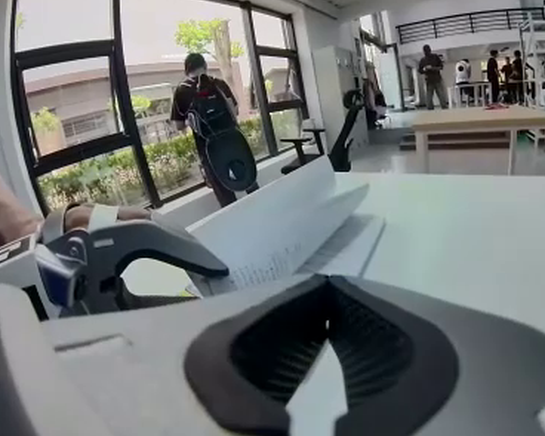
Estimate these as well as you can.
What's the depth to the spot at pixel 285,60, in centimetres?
Around 289.0cm.
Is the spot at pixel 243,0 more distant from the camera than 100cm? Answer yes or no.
Yes
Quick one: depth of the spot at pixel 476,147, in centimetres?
About 227.2cm from the camera.
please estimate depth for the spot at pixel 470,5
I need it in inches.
Its depth is about 79.5in.
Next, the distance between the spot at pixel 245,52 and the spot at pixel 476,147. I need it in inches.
roughly 141.3in
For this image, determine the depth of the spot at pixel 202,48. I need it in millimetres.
Roughly 2072mm from the viewpoint.
